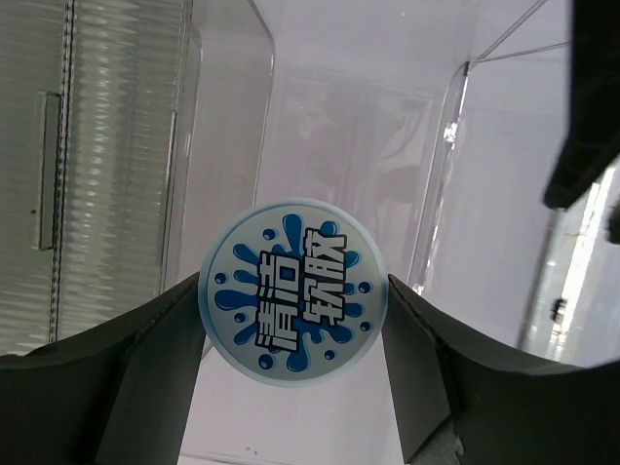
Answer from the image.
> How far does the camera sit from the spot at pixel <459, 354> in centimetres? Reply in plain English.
That's 7.2 cm.
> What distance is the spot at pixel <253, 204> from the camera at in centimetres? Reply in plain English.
I'd estimate 34.8 cm.
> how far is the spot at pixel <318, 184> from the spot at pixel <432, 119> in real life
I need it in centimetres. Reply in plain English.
~12.1 cm
